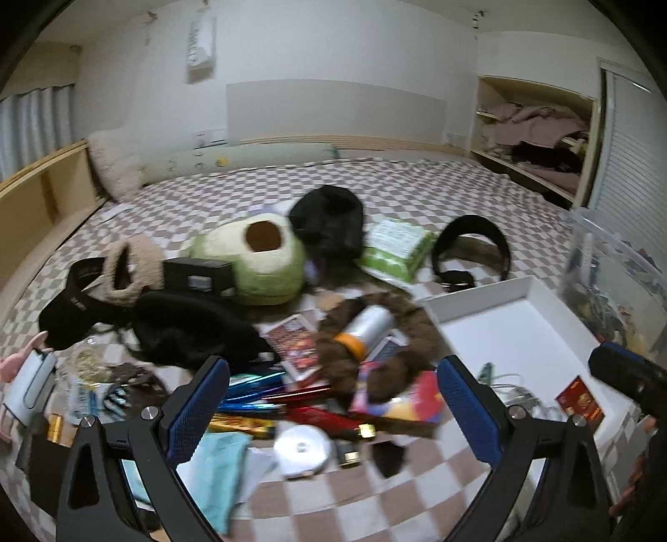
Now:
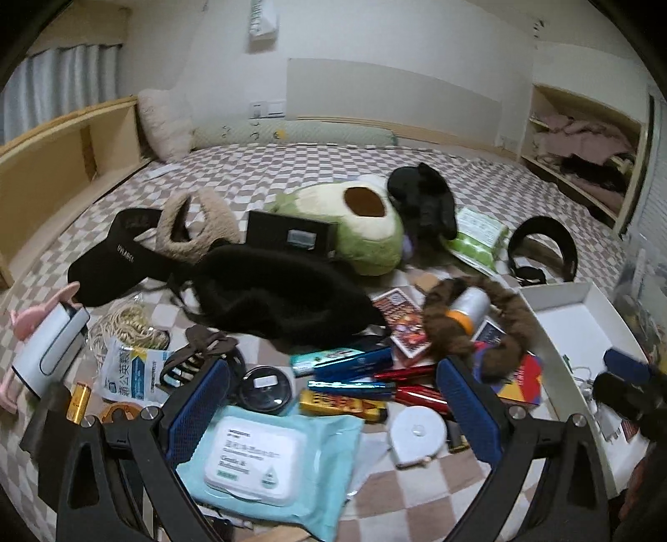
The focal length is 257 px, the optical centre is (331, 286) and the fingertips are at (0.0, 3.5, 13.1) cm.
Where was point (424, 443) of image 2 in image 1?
[307, 458]
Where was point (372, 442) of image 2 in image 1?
[261, 455]
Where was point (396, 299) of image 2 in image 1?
[294, 325]
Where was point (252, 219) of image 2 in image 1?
[167, 268]
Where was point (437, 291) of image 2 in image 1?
[331, 314]
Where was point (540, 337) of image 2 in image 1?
[441, 351]
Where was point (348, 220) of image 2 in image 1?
[244, 258]
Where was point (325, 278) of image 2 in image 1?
[217, 317]
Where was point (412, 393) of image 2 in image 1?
[301, 413]
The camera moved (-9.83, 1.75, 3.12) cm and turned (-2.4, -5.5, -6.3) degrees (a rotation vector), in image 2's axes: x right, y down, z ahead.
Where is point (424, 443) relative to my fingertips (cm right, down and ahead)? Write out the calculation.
Match in image 1: (307, 458)
Lens distortion: too large to triangulate
Estimated depth ~ 17.5 cm
Right of the camera ~ 7.8 cm
Down from the camera ~ 13.1 cm
From the fingertips = (right, down, depth) - fingertips = (7.8, 13.1, 17.5) - (0.0, 3.5, 13.1) = (7.8, 9.6, 4.4) cm
Between the fingers? no
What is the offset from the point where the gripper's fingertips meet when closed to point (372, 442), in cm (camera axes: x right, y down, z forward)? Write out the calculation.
Match in image 1: (261, 455)
Lens distortion: too large to triangulate
Estimated depth ~ 18.2 cm
Right of the camera ~ 3.4 cm
Down from the camera ~ 12.9 cm
From the fingertips = (right, down, depth) - fingertips = (3.4, 12.9, 18.2) - (0.0, 3.5, 13.1) = (3.4, 9.4, 5.1) cm
Between the fingers? no
